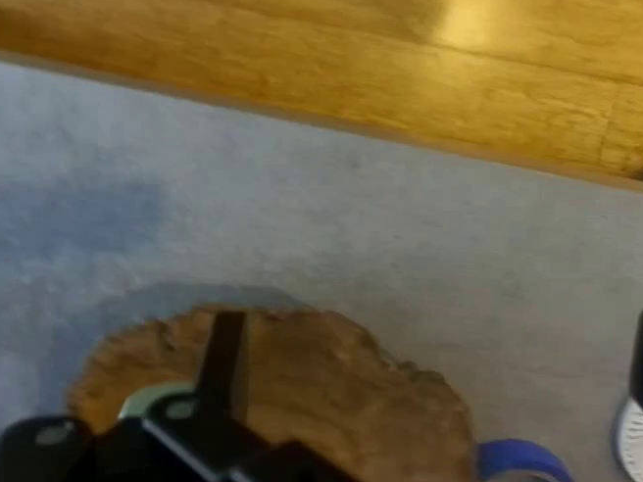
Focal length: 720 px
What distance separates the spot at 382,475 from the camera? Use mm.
438 mm, roughly.
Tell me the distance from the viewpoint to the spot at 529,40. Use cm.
Roughly 117.7 cm from the viewpoint.
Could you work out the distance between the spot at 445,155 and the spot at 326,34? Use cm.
It's about 80.9 cm.
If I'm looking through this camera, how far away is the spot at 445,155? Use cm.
It's about 40.7 cm away.
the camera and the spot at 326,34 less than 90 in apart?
yes
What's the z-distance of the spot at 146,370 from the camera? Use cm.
The depth is 39.5 cm.
